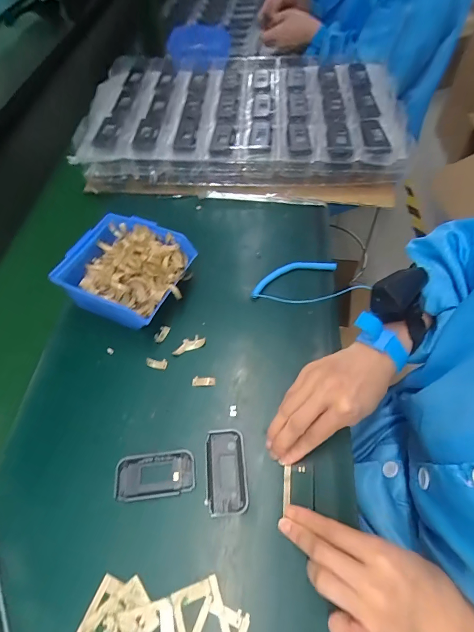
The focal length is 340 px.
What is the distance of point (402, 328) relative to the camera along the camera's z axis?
0.351 metres

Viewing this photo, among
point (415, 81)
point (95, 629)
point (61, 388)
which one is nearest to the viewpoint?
point (95, 629)

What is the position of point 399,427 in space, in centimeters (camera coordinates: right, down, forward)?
(21.3, 14.7, 44.9)

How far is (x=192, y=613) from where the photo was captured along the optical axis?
0.279 metres

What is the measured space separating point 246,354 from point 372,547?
21.5cm

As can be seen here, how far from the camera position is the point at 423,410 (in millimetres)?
312

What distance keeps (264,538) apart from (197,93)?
0.684 m

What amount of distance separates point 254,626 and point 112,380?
263 millimetres

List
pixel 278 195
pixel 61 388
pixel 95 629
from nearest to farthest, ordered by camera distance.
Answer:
1. pixel 95 629
2. pixel 61 388
3. pixel 278 195

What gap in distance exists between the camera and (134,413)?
1.226ft

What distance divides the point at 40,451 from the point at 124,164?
41.4 cm

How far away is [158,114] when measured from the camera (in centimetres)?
58.1

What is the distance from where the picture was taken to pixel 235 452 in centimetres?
34.3

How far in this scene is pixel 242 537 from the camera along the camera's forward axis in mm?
305

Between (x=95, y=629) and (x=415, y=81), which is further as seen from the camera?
(x=415, y=81)

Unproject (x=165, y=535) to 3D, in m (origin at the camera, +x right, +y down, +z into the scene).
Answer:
(-0.065, 0.198, 0.309)

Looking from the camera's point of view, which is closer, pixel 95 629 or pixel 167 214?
pixel 95 629

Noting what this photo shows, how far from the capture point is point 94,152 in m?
0.539

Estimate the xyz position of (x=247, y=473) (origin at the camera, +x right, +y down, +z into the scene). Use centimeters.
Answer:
(1.1, 15.3, 33.3)

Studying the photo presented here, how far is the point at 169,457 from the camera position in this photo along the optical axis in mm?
340

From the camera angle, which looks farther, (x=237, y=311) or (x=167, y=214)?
(x=167, y=214)

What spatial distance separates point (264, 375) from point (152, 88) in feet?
1.934

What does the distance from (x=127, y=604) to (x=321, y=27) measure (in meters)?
1.063
